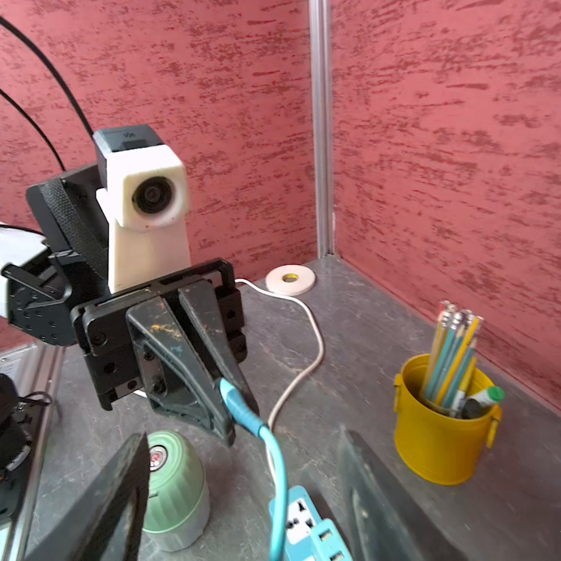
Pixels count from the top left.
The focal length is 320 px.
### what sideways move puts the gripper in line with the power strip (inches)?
2.5 right

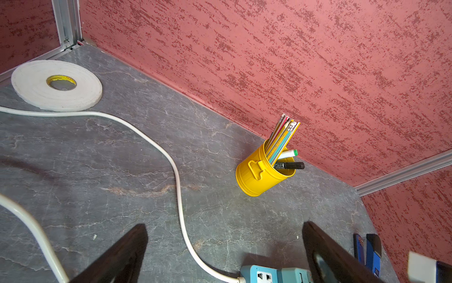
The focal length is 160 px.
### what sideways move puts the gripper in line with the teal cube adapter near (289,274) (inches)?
4.5 right

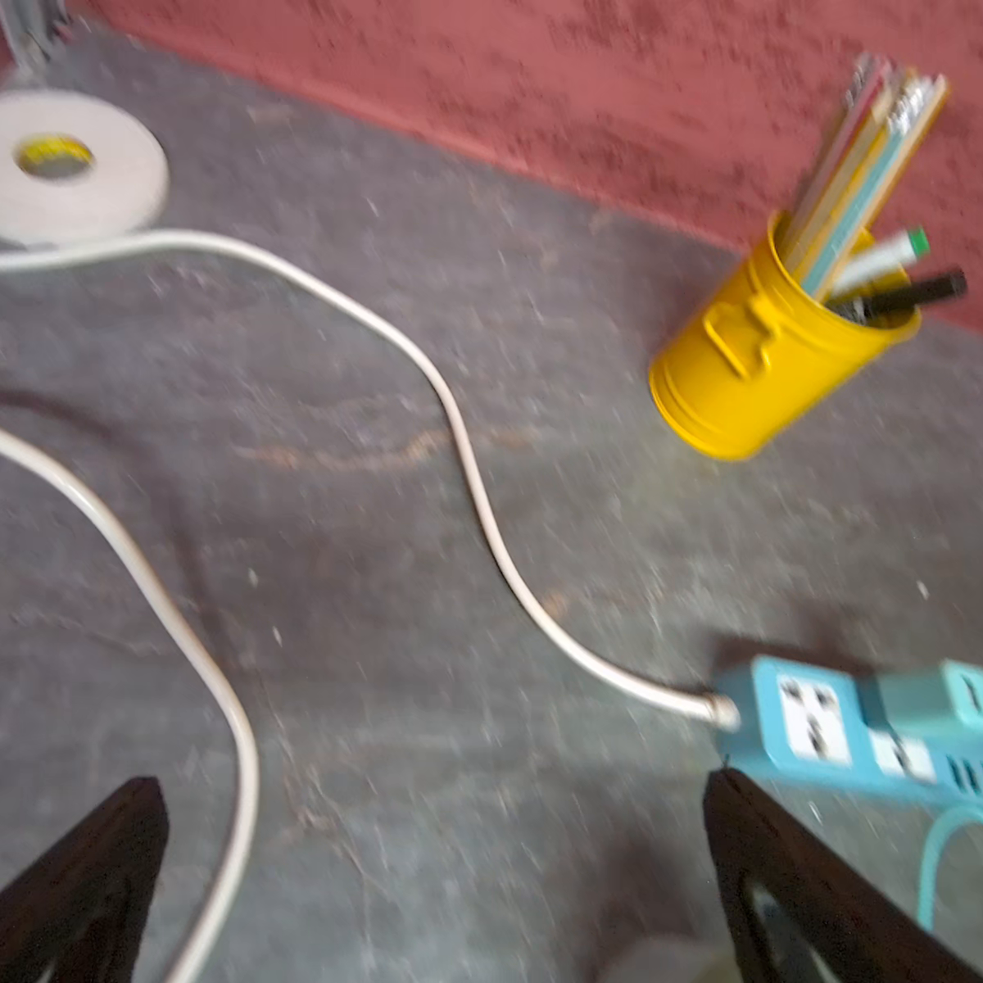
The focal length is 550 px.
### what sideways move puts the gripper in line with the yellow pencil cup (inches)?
7.2 right

